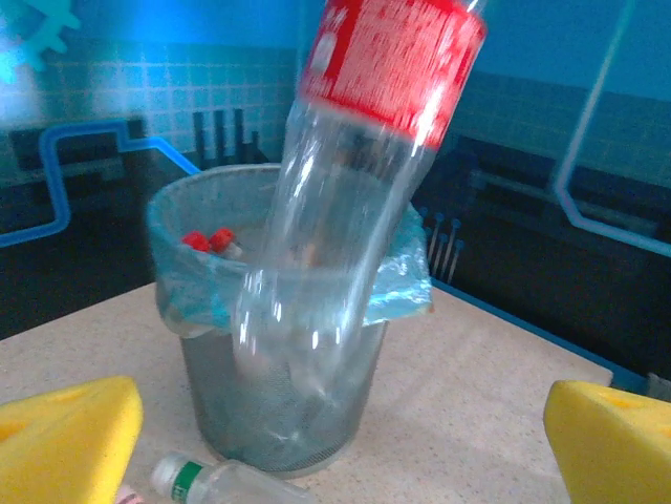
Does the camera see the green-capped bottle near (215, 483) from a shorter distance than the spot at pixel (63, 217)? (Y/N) Y
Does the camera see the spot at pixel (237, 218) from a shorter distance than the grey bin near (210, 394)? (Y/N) N
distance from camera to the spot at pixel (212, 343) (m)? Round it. 0.36
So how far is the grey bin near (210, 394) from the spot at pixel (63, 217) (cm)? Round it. 38
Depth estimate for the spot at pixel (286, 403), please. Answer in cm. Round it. 39
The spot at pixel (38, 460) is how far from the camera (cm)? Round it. 6
